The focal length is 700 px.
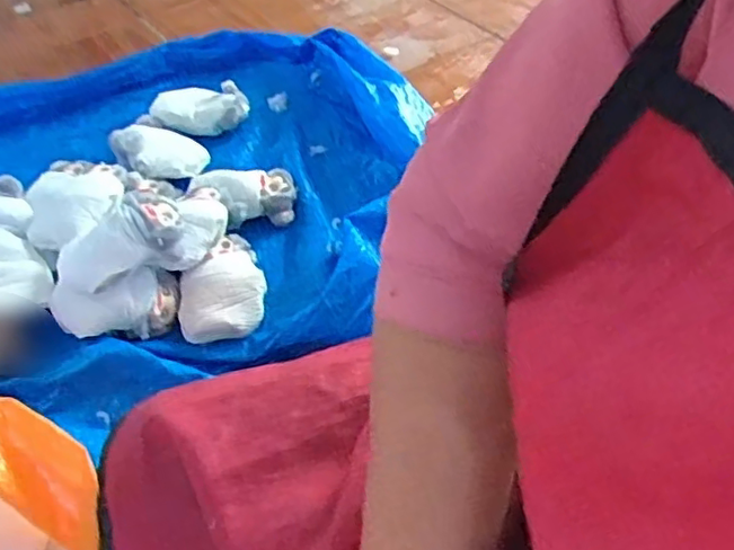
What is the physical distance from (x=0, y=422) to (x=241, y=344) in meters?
0.41

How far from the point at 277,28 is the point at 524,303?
132.4 cm

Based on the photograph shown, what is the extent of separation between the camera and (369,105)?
126.2 cm

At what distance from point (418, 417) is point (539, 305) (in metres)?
0.09

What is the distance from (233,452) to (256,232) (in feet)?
2.22

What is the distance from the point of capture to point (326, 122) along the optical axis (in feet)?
4.26

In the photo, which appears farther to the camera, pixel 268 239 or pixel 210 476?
pixel 268 239

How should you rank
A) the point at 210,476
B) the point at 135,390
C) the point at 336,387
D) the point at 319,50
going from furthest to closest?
the point at 319,50
the point at 135,390
the point at 336,387
the point at 210,476

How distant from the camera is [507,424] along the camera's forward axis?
0.30 metres

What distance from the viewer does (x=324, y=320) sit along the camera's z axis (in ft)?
2.94

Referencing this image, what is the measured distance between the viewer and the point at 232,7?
56.43 inches

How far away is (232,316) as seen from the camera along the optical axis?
961 mm

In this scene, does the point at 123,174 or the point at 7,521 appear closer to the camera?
the point at 7,521

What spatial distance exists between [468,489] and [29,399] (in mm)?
698

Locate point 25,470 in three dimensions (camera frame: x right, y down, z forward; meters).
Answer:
(-0.265, 0.152, 0.542)

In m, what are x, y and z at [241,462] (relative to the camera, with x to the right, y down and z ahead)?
(-0.078, 0.116, 0.434)

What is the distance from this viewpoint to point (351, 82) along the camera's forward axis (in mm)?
1282

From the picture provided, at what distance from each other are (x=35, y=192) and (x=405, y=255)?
936mm

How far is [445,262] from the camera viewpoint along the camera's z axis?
322 millimetres

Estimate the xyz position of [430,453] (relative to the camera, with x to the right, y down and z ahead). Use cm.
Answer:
(2.7, 7.7, 30.3)

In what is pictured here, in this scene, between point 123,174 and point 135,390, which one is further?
point 123,174

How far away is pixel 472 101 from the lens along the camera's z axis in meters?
0.30

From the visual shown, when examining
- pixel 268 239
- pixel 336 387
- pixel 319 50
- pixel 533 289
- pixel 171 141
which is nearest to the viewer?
pixel 533 289
